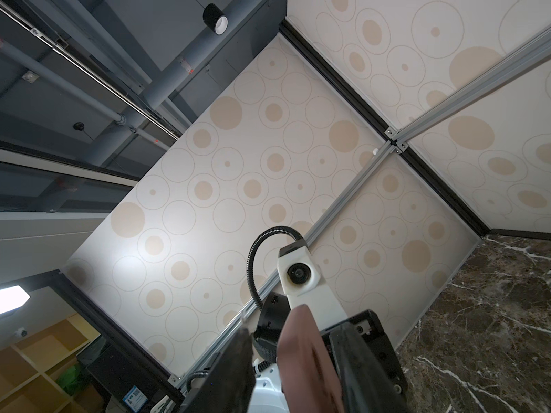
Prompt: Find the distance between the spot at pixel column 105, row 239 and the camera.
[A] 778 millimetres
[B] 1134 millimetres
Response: A

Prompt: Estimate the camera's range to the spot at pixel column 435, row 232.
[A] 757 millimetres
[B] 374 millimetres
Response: A

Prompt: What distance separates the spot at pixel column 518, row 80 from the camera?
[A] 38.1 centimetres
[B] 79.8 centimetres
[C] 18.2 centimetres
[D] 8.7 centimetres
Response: A

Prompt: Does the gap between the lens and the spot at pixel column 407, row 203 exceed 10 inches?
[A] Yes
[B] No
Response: A

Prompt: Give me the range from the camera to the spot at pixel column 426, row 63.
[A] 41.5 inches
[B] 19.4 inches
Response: B

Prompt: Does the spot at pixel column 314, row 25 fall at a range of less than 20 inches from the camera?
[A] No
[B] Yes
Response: A

